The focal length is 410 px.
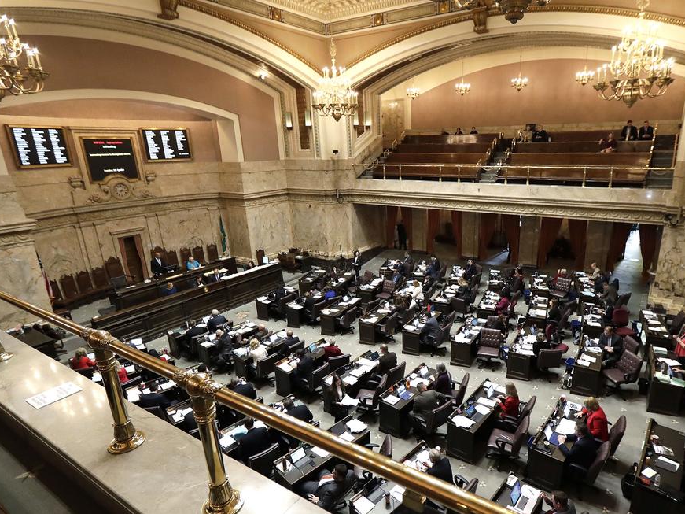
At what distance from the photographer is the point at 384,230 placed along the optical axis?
18603 millimetres

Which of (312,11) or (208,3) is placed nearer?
(208,3)

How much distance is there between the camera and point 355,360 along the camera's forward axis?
8273 mm

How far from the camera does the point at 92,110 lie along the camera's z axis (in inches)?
538

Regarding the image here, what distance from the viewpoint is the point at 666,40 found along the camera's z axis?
990cm

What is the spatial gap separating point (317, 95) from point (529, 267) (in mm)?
10002

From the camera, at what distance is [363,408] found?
7.08 m

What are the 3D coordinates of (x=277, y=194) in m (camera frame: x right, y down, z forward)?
(-2.73, -2.64, 16.96)

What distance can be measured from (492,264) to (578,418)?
1056 cm

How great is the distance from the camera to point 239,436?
18.8ft

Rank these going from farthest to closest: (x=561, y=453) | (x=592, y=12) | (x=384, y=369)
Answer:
(x=592, y=12) > (x=384, y=369) > (x=561, y=453)

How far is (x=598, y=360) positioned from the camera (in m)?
7.49

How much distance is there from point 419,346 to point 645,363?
473cm

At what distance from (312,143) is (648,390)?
13207 millimetres

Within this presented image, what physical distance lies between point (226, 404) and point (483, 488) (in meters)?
5.35

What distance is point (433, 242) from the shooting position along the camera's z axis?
17.7 metres

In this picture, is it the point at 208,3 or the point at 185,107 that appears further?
the point at 185,107

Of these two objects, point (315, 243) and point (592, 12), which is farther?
point (315, 243)

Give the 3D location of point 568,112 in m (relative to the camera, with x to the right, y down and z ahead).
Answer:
(10.21, -6.52, 18.22)

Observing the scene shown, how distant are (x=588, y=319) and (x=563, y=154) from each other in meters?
6.44

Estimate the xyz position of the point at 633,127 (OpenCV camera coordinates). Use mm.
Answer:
(10224, -4560, 14194)

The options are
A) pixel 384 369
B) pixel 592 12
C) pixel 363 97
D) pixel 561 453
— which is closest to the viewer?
pixel 561 453

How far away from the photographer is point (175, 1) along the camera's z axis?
33.9ft
